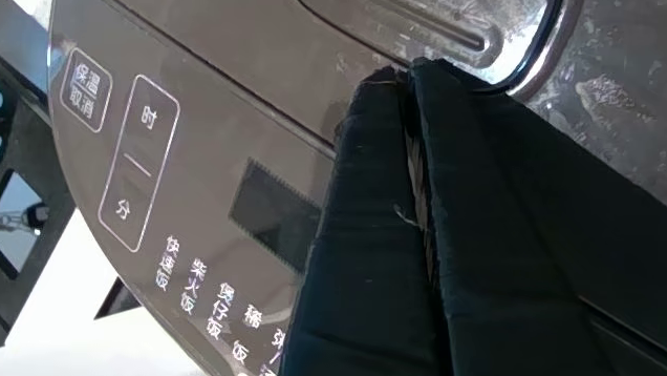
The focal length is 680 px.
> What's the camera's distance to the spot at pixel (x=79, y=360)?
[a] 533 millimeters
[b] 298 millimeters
[b] 298 millimeters
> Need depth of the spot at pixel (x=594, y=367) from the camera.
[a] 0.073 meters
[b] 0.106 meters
[a] 0.073 meters
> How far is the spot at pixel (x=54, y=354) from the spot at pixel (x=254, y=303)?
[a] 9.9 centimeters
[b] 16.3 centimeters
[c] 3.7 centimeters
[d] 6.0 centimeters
[b] 16.3 centimeters
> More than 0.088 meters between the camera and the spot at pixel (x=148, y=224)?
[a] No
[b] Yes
[b] Yes
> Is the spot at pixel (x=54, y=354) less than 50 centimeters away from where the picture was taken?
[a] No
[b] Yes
[b] Yes
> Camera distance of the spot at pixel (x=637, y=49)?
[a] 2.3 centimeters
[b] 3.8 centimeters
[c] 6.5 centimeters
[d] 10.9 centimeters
[d] 10.9 centimeters
